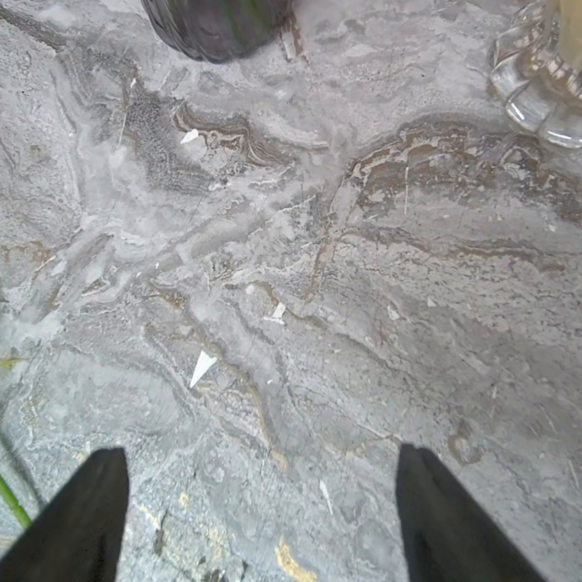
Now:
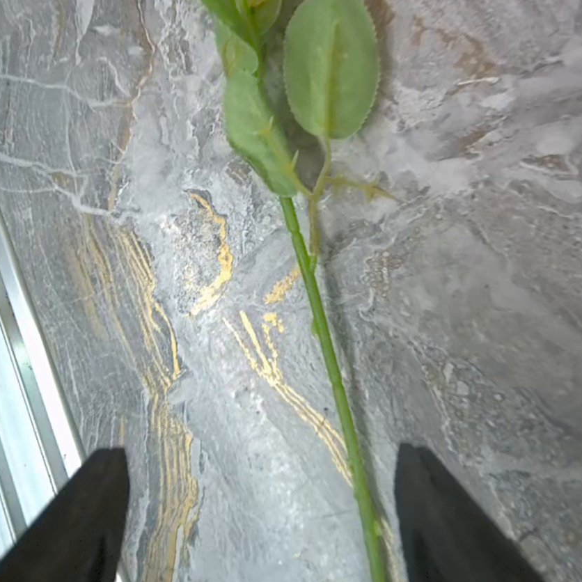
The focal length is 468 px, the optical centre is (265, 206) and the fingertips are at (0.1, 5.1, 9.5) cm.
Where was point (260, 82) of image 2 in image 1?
out of view
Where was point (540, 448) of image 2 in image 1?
[150, 456]
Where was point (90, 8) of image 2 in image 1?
out of view
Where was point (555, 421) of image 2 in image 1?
[150, 433]
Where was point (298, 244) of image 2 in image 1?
out of view
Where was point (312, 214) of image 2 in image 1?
out of view
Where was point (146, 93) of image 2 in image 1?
out of view
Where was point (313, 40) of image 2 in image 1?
out of view
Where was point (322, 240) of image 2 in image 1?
out of view
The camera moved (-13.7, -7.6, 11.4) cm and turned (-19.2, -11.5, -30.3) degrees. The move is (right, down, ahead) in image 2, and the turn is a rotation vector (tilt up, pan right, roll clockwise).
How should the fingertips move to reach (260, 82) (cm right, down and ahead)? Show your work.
Match in image 1: out of view, so can't triangulate
Depth ≈ 18.7 cm
Right of the camera ≈ -0.2 cm
Down from the camera ≈ -4.6 cm
From the fingertips = (right, down, depth) - fingertips = (-0.2, -4.6, 18.7) - (0.1, 5.1, 9.5) = (-0.3, -9.7, 9.2) cm
Would closing now pinch that exact spot? no
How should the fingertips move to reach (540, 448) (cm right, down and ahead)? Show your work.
Match in image 1: (150, 456)
Lens distortion: small
With the camera's turn undone = (150, 456) rotated by (19.2, 11.5, 30.3) degrees = (191, 224)
Parallax in x = 191 - 540 = -349 px
Pixels from centre = 191 - 265 = -74 px
Depth = (focal length · move right - pixels from centre · move ahead) / parallax = (468 · (-13.7) - (-74) · 11.4) / (-349) = (-6411.6 - (-843.6)) / (-349) = -5568 / (-349) = 16.0 cm
Right of the camera ≈ 9.5 cm
Down from the camera ≈ 7.8 cm
From the fingertips = (right, down, depth) - fingertips = (9.5, 7.8, 16.0) - (0.1, 5.1, 9.5) = (9.4, 2.7, 6.5) cm
Would closing now pinch that exact spot? no
